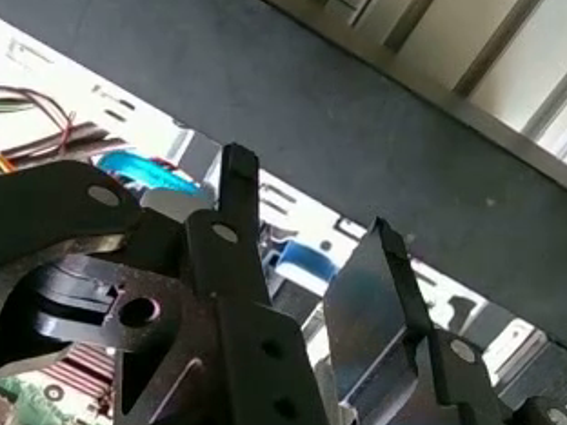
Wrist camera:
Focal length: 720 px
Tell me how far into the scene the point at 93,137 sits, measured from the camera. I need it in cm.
29.2 cm

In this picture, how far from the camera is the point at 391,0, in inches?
13.0 in

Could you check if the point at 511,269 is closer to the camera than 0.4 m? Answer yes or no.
yes

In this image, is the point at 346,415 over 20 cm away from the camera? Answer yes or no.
no

